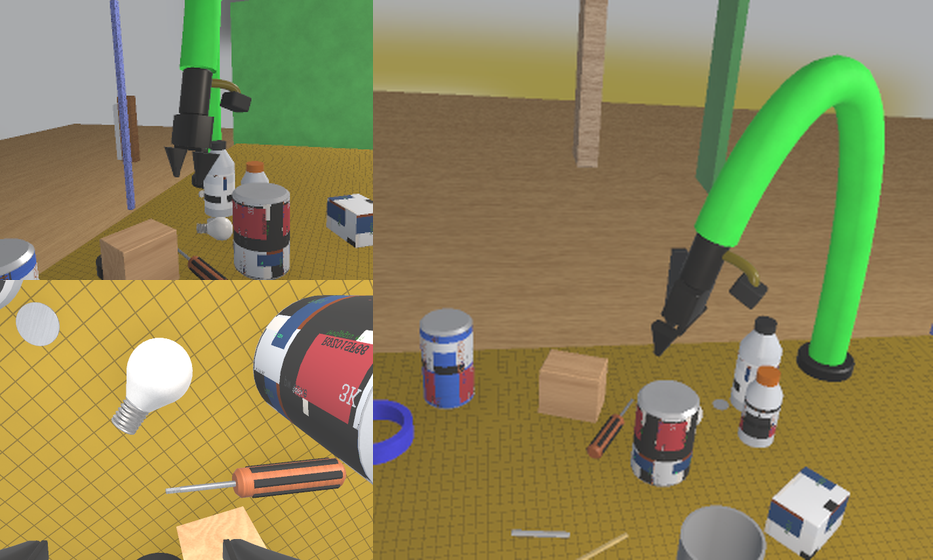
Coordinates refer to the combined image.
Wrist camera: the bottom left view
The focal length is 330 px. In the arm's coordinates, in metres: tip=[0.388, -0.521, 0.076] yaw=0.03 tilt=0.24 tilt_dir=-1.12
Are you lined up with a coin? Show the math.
Coin: at (37, 324)
Where the gripper would land: (130, 439)
Offset right in the image ≈ -0.048 m
Offset up in the image ≈ 0.073 m
Image right, in the arm's axes = (cos(yaw), sin(yaw)) = (cos(0.03), sin(0.03)) = (1.000, 0.030)
Image up, in the arm's axes = (-sin(yaw), cos(yaw)) = (-0.030, 1.000)
Move = offset right × image right + offset up × image up = -0.048 × (1.000, 0.030) + 0.073 × (-0.030, 1.000) = (-0.050, 0.072) m
Goal = tip + move = (0.388, -0.521) + (-0.050, 0.072) = (0.338, -0.449) m
Length of the move = √((-0.050)² + 0.072²) = 0.088 m
Lined up (within 0.02 m)? 0.088 ≥ 0.02, so no
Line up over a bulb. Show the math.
Bulb: at (152, 381)
Where the gripper would land: (130, 439)
Offset right in the image ≈ 0.012 m
Offset up in the image ≈ 0.048 m
Image right, in the arm's axes = (cos(yaw), sin(yaw)) = (cos(0.03), sin(0.03)) = (1.000, 0.030)
Image up, in the arm's axes = (-sin(yaw), cos(yaw)) = (-0.030, 1.000)
Move = offset right × image right + offset up × image up = 0.012 × (1.000, 0.030) + 0.048 × (-0.030, 1.000) = (0.011, 0.048) m
Goal = tip + move = (0.388, -0.521) + (0.011, 0.048) = (0.399, -0.473) m
Length of the move = √(0.011² + 0.048²) = 0.049 m
Lined up to begin with (within 0.02 m)? 0.049 ≥ 0.02, so no
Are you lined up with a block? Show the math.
Block: at (209, 549)
Where the gripper would land: (130, 439)
Offset right in the image ≈ 0.049 m
Offset up in the image ≈ -0.068 m
Image right, in the arm's axes = (cos(yaw), sin(yaw)) = (cos(0.03), sin(0.03)) = (1.000, 0.030)
Image up, in the arm's axes = (-sin(yaw), cos(yaw)) = (-0.030, 1.000)
Move = offset right × image right + offset up × image up = 0.049 × (1.000, 0.030) + (-0.068) × (-0.030, 1.000) = (0.051, -0.067) m
Goal = tip + move = (0.388, -0.521) + (0.051, -0.067) = (0.439, -0.588) m
Length of the move = √(0.051² + (-0.067)²) = 0.084 m
Lined up (within 0.02 m)? 0.084 ≥ 0.02, so no
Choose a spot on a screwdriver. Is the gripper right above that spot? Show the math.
Screwdriver: at (279, 478)
Where the gripper would land: (130, 439)
Offset right in the image ≈ 0.097 m
Offset up in the image ≈ -0.025 m
Image right, in the arm's axes = (cos(yaw), sin(yaw)) = (cos(0.03), sin(0.03)) = (1.000, 0.030)
Image up, in the arm's axes = (-sin(yaw), cos(yaw)) = (-0.030, 1.000)
Move = offset right × image right + offset up × image up = 0.097 × (1.000, 0.030) + (-0.025) × (-0.030, 1.000) = (0.098, -0.022) m
Goal = tip + move = (0.388, -0.521) + (0.098, -0.022) = (0.486, -0.543) m
Length of the move = √(0.098² + (-0.022)²) = 0.100 m
Lined up (within 0.02 m)? 0.100 ≥ 0.02, so no
